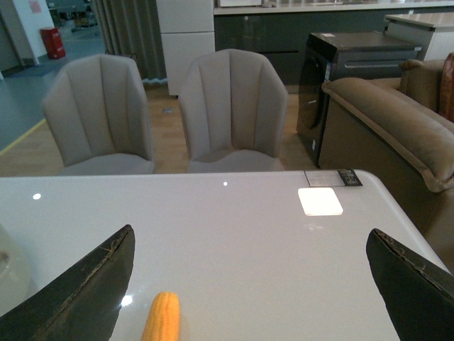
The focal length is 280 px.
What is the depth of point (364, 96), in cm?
134.6
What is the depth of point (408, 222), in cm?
61.5
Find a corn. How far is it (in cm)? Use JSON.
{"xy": [163, 321], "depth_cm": 37.0}
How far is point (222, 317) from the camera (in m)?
0.43
